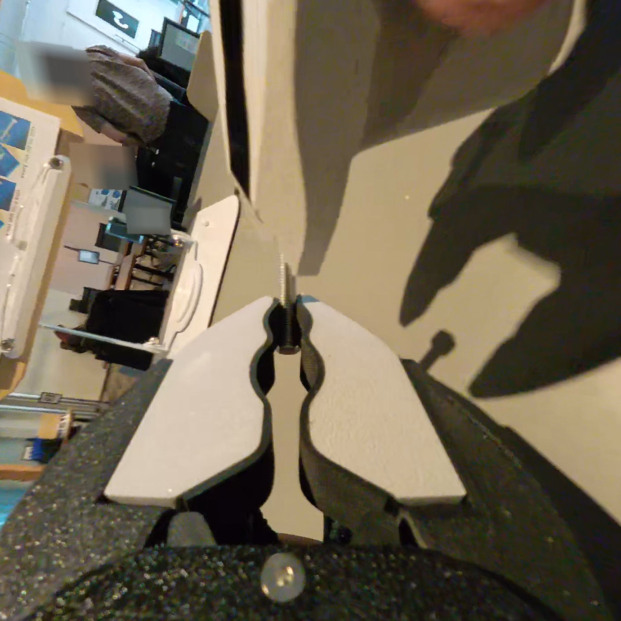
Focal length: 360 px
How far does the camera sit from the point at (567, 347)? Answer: ~11.5 cm.
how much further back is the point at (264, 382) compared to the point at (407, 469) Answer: ~3.4 cm.
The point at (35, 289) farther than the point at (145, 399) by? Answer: ~27.4 cm.
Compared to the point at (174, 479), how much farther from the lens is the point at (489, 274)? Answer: ~7.8 cm.
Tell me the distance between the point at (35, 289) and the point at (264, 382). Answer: ~37.1 cm.
